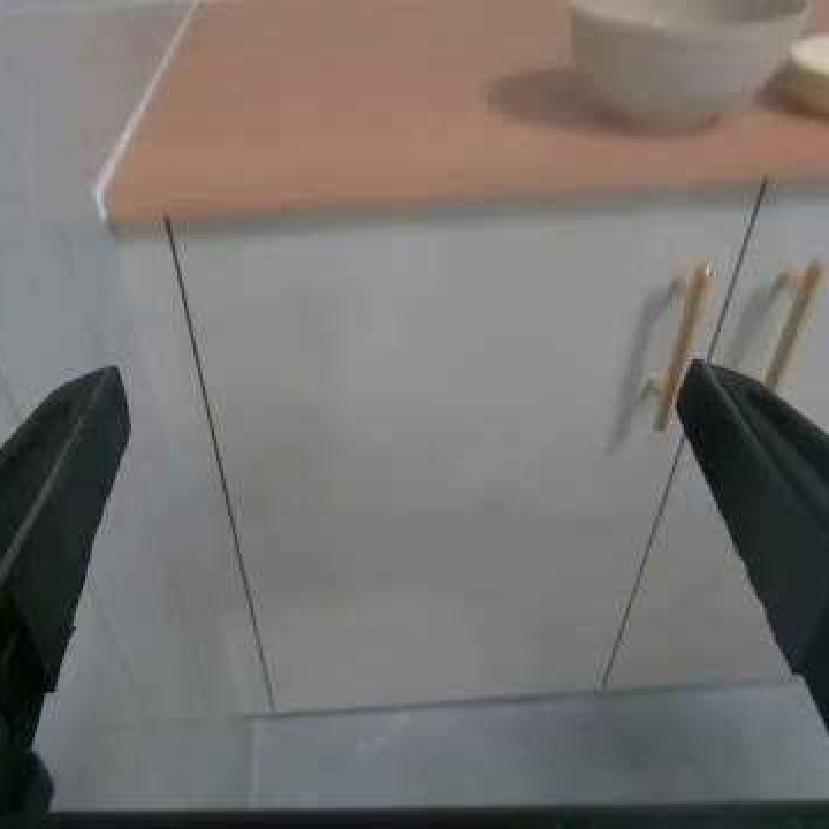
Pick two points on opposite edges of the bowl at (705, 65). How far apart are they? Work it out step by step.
True size ≈ 12.2 cm
Edges: (576, 65), (781, 65)
Size in the image = 781 - 576 = 205 px
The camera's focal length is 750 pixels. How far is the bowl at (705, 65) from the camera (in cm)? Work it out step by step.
Distance from the camera = focal length × true size / size in the image = 750 × 12.2 / 205 = 44.6 cm
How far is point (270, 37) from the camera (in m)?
0.755
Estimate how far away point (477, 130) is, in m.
0.511
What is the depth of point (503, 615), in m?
0.788
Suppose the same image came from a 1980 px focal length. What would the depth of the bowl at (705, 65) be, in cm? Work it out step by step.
Distance from the camera = focal length × true size / size in the image = 1980 × 12.2 / 205 = 117.8 cm
